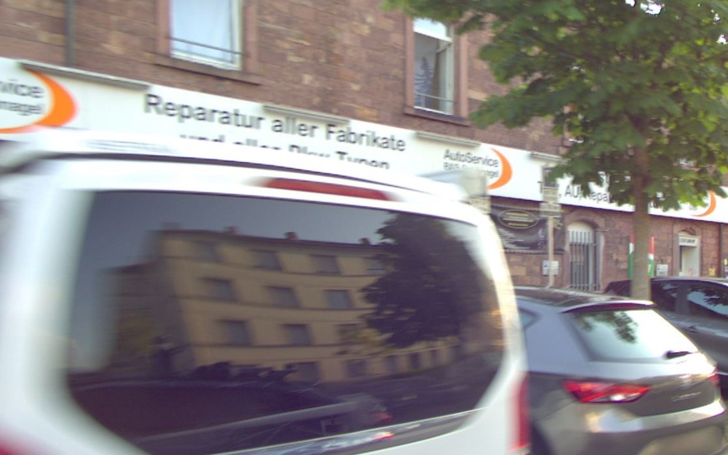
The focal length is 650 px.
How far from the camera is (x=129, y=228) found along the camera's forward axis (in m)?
1.65

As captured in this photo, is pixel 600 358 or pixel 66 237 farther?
pixel 600 358

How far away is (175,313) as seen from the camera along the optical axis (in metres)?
1.65

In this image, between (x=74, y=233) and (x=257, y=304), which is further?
(x=257, y=304)

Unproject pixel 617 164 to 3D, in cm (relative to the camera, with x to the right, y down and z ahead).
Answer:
(277, -67, 689)

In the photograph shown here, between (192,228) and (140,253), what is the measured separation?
201mm

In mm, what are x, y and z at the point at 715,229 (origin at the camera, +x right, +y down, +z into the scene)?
(10104, 24, 17726)

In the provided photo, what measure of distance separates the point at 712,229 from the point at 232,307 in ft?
62.4

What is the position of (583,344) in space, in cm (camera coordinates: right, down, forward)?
(134, 69, 380)

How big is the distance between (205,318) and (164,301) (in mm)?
102

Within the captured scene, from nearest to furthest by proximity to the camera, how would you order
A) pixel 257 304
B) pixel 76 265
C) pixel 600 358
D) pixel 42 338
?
pixel 42 338 < pixel 76 265 < pixel 257 304 < pixel 600 358

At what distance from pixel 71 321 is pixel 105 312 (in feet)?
0.30

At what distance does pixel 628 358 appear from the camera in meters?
4.47

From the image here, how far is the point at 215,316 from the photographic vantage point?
168 centimetres

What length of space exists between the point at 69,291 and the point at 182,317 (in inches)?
9.8

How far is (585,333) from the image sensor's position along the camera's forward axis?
4293 mm

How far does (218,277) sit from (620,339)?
3.49 meters

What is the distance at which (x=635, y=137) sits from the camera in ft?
19.7

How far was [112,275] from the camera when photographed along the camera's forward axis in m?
1.60

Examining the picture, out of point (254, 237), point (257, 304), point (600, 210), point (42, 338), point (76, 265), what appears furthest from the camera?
point (600, 210)

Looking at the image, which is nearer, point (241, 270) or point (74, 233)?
point (74, 233)

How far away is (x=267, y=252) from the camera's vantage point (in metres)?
1.84

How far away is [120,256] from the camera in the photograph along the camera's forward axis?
1.62 meters
